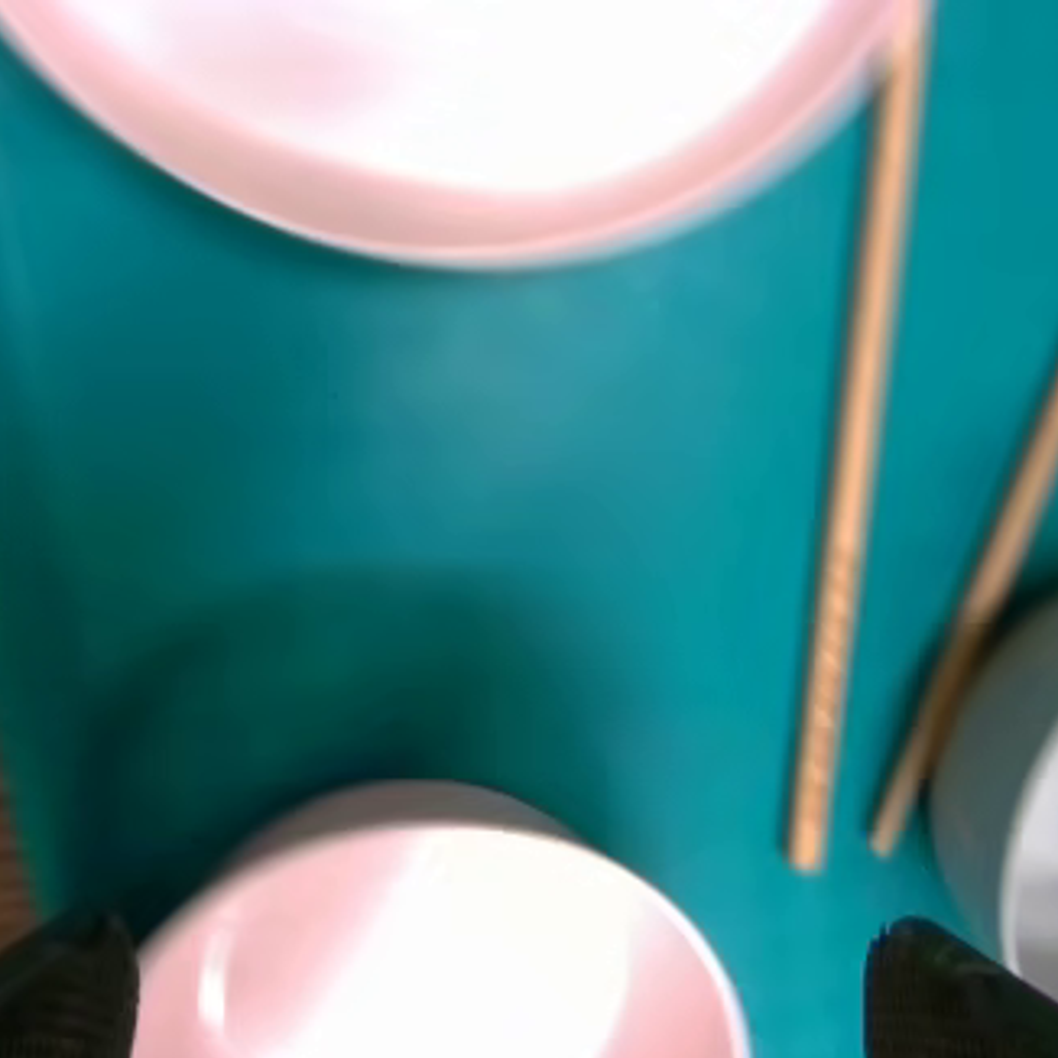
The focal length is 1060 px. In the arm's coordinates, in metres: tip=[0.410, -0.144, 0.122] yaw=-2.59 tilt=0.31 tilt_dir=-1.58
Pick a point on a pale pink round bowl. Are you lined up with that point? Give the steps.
Pale pink round bowl: pixel (442, 978)
Spot straight below the gripper: (398, 636)
Error right in the image: about 0.009 m
Error up in the image: about -0.076 m
Image right, in the arm's axes = (cos(yaw), sin(yaw)) = (cos(-2.59), sin(-2.59)) = (-0.852, -0.524)
Image up, in the arm's axes = (-sin(yaw), cos(yaw)) = (0.524, -0.852)
Move = error right * image right + error up * image up = 0.009 * (-0.852, -0.524) + (-0.076) * (0.524, -0.852) = (-0.047, 0.060) m
Target = tip + move = (0.410, -0.144) + (-0.047, 0.060) = (0.363, -0.084) m
Distance to move = sqrt((-0.047)^2 + 0.060^2) = 0.076 m
Lined up (within 0.02 m)? 0.076 >= 0.02, so no
